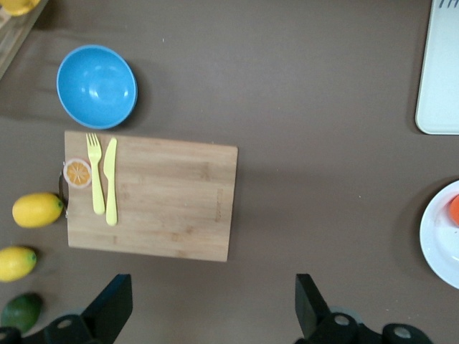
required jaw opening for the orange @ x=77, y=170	54 millimeters
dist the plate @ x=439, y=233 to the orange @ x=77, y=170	725 millimeters
